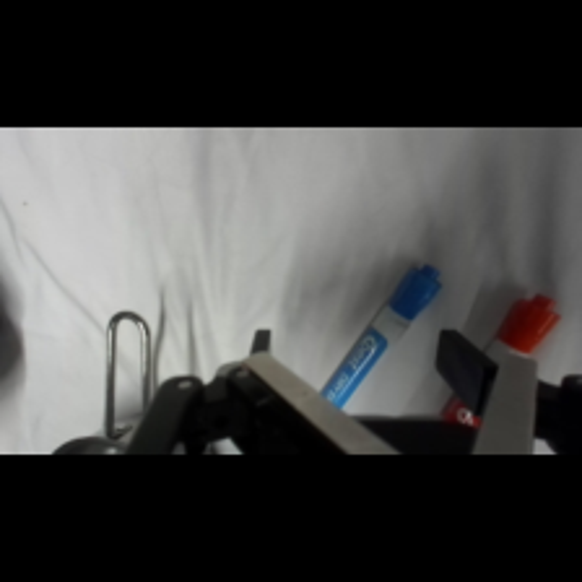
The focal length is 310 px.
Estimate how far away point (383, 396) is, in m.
0.185
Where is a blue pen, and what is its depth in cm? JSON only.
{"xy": [385, 331], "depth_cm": 17.1}
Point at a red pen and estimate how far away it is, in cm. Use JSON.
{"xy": [528, 320], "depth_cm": 15.2}
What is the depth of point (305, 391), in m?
0.090
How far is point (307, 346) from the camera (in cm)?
19.0
